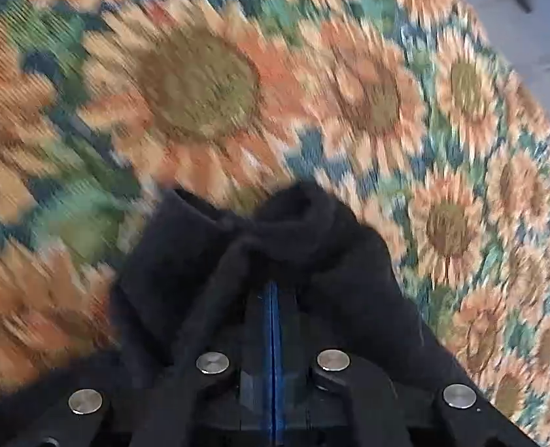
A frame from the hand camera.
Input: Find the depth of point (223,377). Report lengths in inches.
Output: Its depth is about 2.9 in.
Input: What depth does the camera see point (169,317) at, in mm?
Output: 99 mm or so.
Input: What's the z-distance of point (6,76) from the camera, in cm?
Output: Approximately 8.8 cm.
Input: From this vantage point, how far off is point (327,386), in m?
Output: I'd estimate 0.073 m.
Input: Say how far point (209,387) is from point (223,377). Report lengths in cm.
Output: They're about 0.4 cm apart.
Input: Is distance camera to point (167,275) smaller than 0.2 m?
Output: Yes
